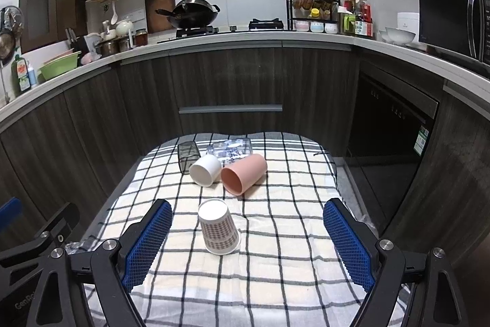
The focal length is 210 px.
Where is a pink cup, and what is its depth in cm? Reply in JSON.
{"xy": [241, 174], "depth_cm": 45.9}
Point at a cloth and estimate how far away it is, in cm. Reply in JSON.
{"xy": [282, 293], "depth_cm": 27.5}
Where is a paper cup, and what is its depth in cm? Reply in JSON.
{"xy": [220, 233], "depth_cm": 32.4}
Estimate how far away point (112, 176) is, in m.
1.059
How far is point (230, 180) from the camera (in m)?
0.502
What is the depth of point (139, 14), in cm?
131.1
